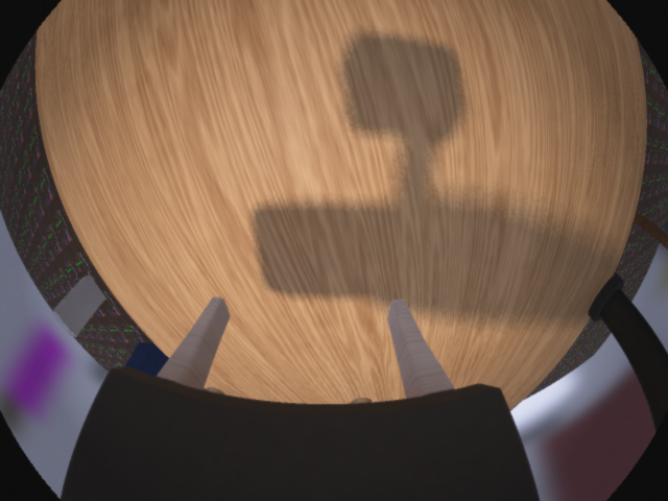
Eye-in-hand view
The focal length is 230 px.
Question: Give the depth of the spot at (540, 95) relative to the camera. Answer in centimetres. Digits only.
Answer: 7.9

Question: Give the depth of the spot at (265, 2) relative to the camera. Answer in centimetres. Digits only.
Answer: 6.3

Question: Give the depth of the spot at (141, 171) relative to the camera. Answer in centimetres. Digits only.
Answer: 10.8

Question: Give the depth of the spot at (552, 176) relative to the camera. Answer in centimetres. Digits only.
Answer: 10.7

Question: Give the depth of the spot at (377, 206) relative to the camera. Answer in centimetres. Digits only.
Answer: 12.5

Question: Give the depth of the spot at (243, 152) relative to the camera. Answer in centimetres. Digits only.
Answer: 10.8

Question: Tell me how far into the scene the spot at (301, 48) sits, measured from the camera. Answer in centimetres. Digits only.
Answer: 8.0

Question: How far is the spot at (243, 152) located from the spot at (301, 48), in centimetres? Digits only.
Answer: 6.2

